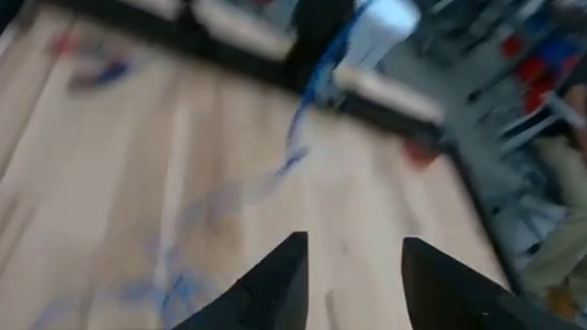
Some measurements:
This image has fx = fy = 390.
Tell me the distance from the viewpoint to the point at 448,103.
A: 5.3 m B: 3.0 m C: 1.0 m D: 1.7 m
B
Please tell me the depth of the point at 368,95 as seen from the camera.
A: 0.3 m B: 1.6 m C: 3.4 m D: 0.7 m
D
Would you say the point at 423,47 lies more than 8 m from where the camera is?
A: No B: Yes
A
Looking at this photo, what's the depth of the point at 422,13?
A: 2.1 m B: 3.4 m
B
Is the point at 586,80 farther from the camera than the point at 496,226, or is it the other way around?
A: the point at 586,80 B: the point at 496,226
A
